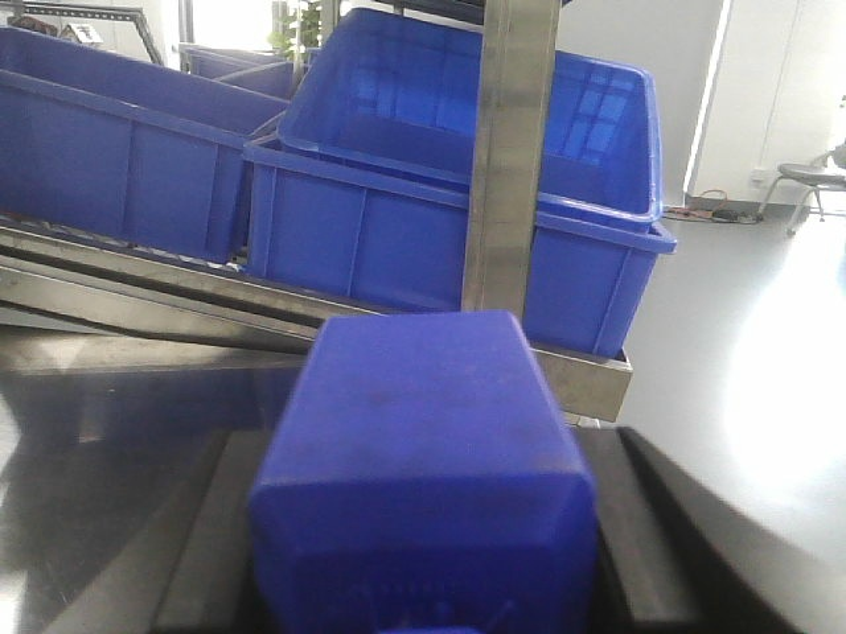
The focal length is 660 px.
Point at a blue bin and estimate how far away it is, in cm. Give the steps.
Position in the image: (421, 501)
Endpoints: (259, 472), (590, 472)
Apparent size = 590 - 259 = 331 px
Real size ≈ 3.8 cm
Distance = focal length × real size / apparent size = 660 × 3.8 / 331 = 7.6 cm
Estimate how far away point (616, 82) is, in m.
0.858
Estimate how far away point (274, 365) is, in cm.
66.5
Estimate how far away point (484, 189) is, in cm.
61.4
